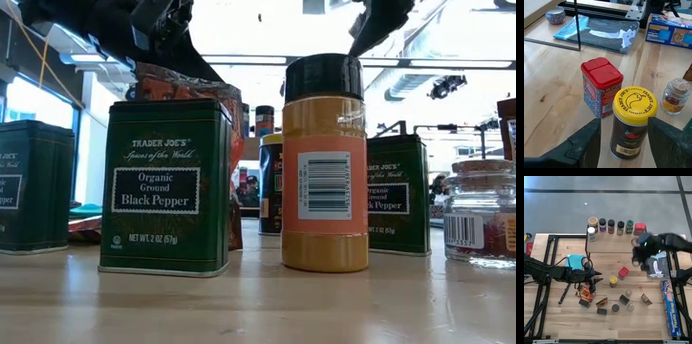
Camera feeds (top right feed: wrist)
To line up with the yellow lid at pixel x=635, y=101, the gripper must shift right.
